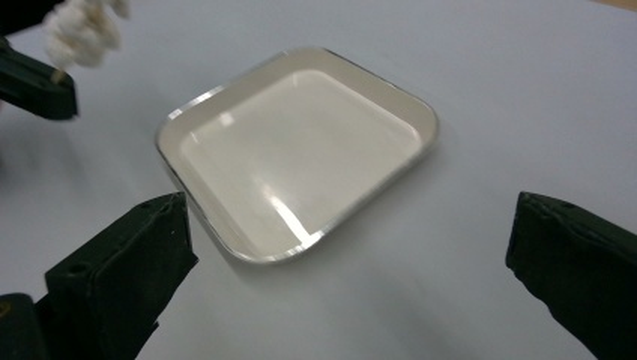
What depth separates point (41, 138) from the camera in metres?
0.271

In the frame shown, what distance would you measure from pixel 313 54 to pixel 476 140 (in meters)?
0.144

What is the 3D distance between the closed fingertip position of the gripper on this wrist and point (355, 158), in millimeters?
101

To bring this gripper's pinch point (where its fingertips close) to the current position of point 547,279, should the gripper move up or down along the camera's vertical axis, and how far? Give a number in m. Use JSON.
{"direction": "down", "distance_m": 0.017}

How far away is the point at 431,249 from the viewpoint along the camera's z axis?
169 mm

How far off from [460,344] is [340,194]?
9.6cm

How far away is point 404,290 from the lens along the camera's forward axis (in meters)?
0.158

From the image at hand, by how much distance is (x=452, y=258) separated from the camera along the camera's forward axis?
16.5cm

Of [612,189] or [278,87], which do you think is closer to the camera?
[612,189]

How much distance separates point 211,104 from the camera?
249 mm

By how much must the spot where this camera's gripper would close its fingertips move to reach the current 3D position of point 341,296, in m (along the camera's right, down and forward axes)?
(0.003, 0.051, 0.048)

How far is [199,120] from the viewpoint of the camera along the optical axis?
247 mm

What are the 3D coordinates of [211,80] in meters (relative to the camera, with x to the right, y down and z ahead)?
(-0.096, -0.089, 0.291)

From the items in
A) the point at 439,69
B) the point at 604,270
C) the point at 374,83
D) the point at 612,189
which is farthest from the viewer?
the point at 439,69

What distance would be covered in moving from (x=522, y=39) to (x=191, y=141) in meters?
0.279

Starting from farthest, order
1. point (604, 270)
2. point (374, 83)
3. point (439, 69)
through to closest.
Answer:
1. point (439, 69)
2. point (374, 83)
3. point (604, 270)

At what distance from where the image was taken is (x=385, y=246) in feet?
0.569

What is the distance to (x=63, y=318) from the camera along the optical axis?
56 mm

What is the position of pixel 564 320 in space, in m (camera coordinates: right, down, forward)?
(0.055, 0.031, 0.072)

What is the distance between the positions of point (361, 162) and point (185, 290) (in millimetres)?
125

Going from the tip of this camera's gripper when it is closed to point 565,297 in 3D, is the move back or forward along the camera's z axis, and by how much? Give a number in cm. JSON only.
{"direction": "back", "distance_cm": 4.1}

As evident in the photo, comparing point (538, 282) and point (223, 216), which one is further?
point (223, 216)

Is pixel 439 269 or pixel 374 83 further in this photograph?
pixel 374 83

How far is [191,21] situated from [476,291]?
38.7 centimetres

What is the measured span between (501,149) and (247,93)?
0.188 meters

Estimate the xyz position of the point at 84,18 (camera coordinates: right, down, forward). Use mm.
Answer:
(-108, -75, 151)

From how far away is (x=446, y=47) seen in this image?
0.905ft
